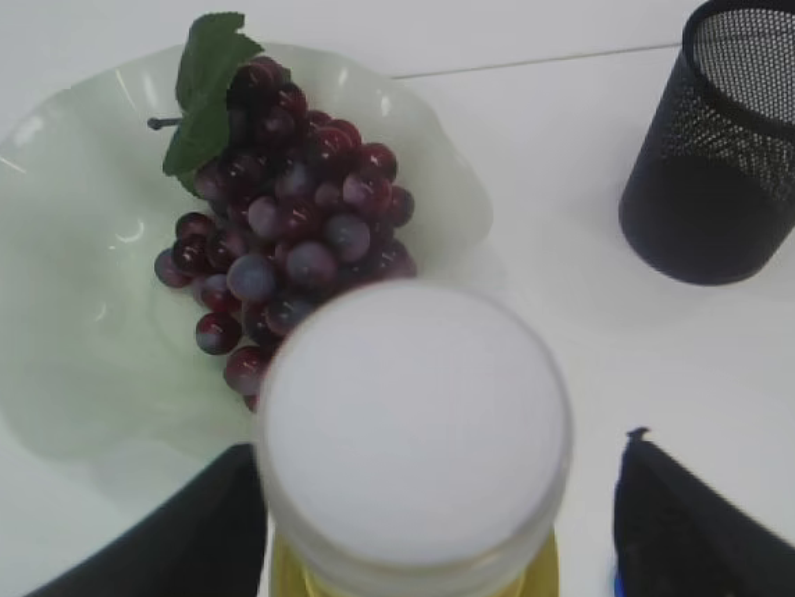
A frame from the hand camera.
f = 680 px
[request] If the bottle at (416, 423) started tipping sideways toward the grape at (218, 330), which side of the bottle at (416, 423), right or left as the camera sees it, would need a brace?
[reply] Left
[request] Which side of the frame should the arm head for if it wants to touch the pale wavy plate at (95, 362): left or right?
[reply] Left
[request] Which way, rightward or leftward in the camera's view, must the bottle at (416, 423) be slid to knock into the grape at (218, 330)?
[reply] Leftward
[request] In photo terms, if a rope tied to the pale wavy plate at (95, 362) is pulled leftwards, does the pale wavy plate at (95, 362) move toward the centre or away from the centre?
[reply] Away from the centre
